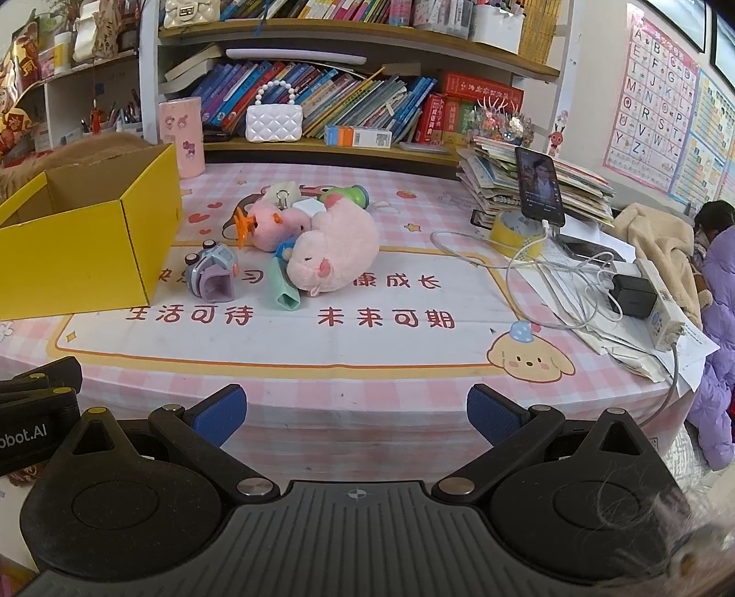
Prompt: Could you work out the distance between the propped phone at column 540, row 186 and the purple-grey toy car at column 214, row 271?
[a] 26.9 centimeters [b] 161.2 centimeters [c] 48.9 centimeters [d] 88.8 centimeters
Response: [c]

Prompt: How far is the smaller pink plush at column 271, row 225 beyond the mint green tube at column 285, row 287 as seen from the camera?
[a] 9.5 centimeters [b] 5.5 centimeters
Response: [b]

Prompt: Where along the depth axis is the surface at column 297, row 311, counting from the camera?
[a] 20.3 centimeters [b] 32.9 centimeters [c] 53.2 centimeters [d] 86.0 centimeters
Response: [b]

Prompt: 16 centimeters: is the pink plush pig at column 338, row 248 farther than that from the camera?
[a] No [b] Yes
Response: [b]

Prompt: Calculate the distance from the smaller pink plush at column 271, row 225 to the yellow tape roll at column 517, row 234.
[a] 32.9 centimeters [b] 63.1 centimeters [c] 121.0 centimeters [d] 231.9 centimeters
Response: [a]

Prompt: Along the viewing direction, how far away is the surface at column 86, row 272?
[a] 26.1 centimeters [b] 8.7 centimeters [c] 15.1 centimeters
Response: [a]

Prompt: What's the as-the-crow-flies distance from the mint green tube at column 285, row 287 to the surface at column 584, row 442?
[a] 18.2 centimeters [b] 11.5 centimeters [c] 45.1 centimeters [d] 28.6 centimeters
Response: [d]

